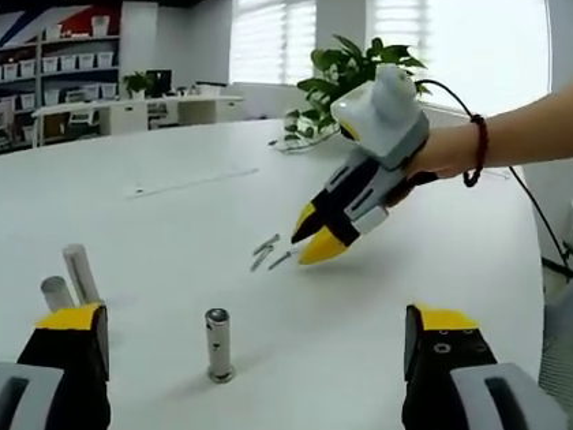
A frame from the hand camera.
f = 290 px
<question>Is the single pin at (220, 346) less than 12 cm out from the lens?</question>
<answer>No</answer>
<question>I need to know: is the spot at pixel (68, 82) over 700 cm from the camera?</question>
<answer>No</answer>
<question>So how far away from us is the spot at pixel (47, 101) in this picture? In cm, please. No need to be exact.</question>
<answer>324 cm</answer>
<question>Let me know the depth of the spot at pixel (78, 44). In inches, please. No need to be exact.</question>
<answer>129 in</answer>
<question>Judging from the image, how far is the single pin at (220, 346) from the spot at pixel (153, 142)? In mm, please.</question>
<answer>788 mm</answer>
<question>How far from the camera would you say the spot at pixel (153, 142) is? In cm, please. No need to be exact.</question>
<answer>79 cm</answer>
